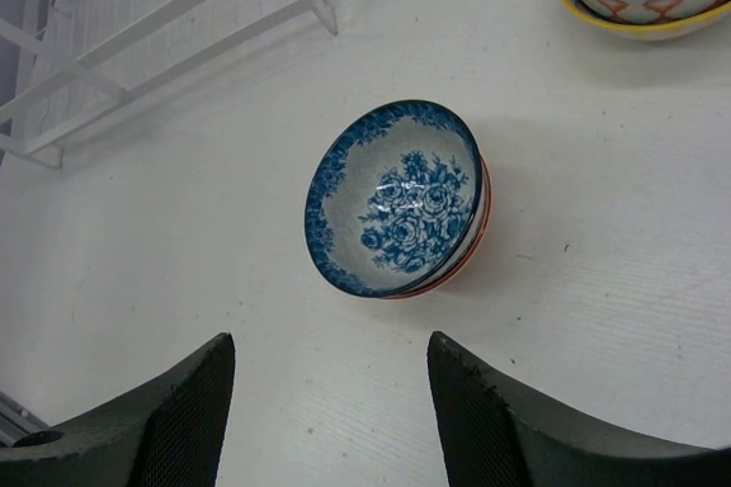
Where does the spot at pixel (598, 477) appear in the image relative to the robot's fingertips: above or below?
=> Below.
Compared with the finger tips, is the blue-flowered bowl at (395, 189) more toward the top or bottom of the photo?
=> Top.
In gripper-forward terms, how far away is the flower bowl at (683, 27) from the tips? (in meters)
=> 0.178 m.
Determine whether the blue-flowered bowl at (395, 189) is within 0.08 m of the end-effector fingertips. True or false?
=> False.
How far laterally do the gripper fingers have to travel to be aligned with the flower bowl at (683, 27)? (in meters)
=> Right: 0.180 m.
